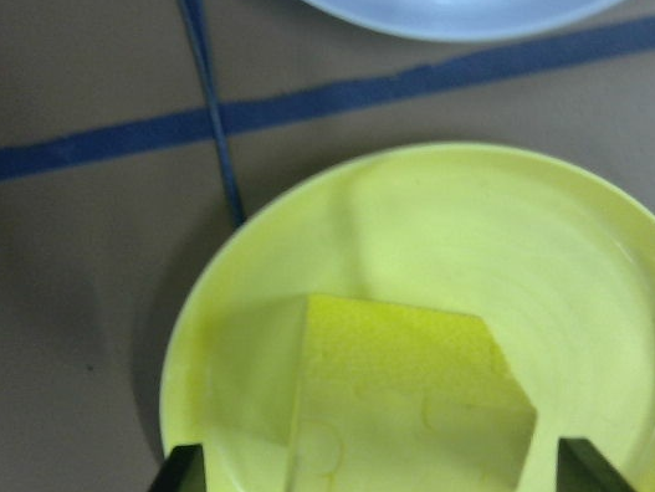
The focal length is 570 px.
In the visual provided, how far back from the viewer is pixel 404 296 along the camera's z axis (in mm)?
202

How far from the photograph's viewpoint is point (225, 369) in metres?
0.208

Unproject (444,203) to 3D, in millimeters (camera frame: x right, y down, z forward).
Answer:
(39, -14, 192)

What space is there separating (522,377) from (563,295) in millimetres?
34

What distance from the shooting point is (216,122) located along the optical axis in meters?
0.188

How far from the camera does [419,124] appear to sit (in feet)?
0.620

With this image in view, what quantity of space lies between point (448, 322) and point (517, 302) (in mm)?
28

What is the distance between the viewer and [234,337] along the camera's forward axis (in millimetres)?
204

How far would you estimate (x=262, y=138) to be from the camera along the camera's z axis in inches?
7.51

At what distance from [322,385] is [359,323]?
0.138ft

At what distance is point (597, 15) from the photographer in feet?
0.585

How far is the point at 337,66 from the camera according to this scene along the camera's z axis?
0.184 metres

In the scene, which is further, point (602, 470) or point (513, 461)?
point (513, 461)

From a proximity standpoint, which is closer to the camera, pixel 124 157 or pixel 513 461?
pixel 513 461

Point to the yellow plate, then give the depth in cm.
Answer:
[629, 318], 20.2 cm

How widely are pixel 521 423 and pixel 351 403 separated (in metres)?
0.043

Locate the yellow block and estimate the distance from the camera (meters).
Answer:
[399, 424], 0.146 meters

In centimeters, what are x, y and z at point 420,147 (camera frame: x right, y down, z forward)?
(2.9, -3.1, 18.1)

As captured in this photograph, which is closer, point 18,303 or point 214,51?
point 214,51
